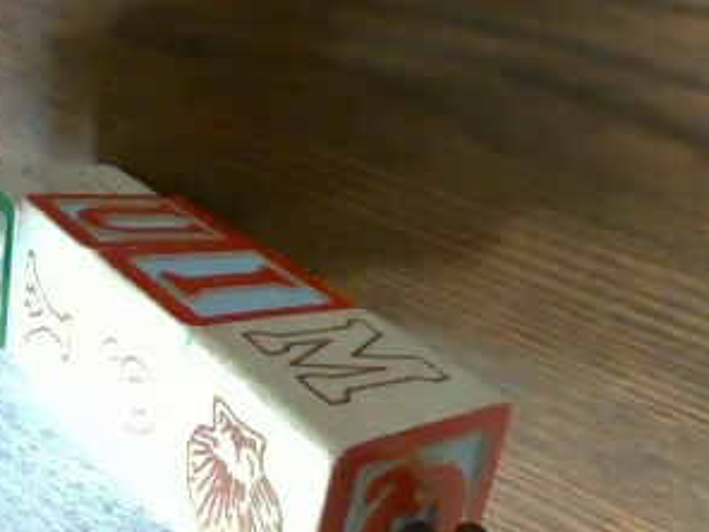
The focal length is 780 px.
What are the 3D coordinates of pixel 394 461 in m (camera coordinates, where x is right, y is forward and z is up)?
(0.005, 0.093, -0.024)

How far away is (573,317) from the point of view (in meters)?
0.133

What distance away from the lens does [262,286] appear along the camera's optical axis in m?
0.128

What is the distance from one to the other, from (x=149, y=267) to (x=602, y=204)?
7.4cm

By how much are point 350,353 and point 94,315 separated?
44 mm

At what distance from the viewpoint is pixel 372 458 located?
3.59 inches

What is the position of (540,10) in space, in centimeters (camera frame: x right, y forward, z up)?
(3.1, 12.7, 4.3)

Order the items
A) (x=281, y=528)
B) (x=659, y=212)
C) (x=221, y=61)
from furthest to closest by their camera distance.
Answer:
(x=221, y=61)
(x=659, y=212)
(x=281, y=528)

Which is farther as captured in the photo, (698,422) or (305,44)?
(305,44)

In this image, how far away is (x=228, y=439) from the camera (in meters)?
0.102

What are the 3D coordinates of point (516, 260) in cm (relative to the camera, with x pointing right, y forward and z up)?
(2.9, 13.7, 0.1)

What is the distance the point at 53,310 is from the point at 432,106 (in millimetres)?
75

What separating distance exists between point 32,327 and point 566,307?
0.094m

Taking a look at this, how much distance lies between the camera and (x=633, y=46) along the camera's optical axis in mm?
120

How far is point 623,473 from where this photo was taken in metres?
0.133

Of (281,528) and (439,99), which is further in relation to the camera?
(439,99)

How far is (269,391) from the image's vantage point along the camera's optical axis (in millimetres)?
97

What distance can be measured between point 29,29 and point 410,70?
0.101 m

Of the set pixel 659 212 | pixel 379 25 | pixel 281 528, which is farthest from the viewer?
pixel 379 25

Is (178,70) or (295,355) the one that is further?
(178,70)

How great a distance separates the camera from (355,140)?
150 mm

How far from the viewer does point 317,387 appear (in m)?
0.100

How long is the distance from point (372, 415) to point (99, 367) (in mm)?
53
